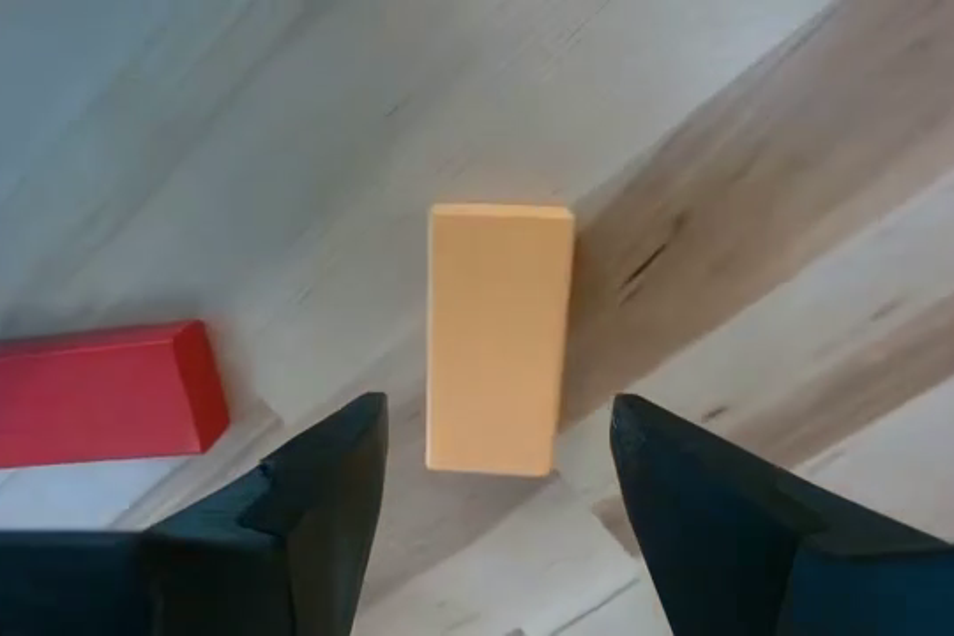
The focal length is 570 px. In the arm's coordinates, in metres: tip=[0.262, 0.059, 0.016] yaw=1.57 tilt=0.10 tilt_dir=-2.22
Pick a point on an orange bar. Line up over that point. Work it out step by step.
Orange bar: pixel (499, 336)
Going straight down, the gripper lands at: (510, 383)
Error right in the image ≈ -0.003 m
Error up in the image ≈ 0.011 m
Image right, in the arm's axes = (cos(yaw), sin(yaw)) = (cos(1.57), sin(1.57)) = (0.001, 1.000)
Image up, in the arm's axes = (-sin(yaw), cos(yaw)) = (-1.000, 0.001)
Move = error right * image right + error up * image up = -0.003 * (0.001, 1.000) + 0.011 * (-1.000, 0.001) = (-0.011, -0.003) m
Goal = tip + move = (0.262, 0.059) + (-0.011, -0.003) = (0.251, 0.056) m
Length of the move = sqrt((-0.011)^2 + (-0.003)^2) = 0.011 m
Lined up already (within 0.02 m)? 0.011 < 0.02, so yes
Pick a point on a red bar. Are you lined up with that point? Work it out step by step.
Red bar: pixel (85, 393)
Going straight down, the gripper lands at: (510, 383)
Error right in the image ≈ -0.102 m
Error up in the image ≈ -0.005 m
Image right, in the arm's axes = (cos(yaw), sin(yaw)) = (cos(1.57), sin(1.57)) = (0.001, 1.000)
Image up, in the arm's axes = (-sin(yaw), cos(yaw)) = (-1.000, 0.001)
Move = error right * image right + error up * image up = -0.102 * (0.001, 1.000) + (-0.005) * (-1.000, 0.001) = (0.005, -0.102) m
Goal = tip + move = (0.262, 0.059) + (0.005, -0.102) = (0.267, -0.043) m
Length of the move = sqrt(0.005^2 + (-0.102)^2) = 0.102 m
Lined up (within 0.02 m)? 0.102 >= 0.02, so no
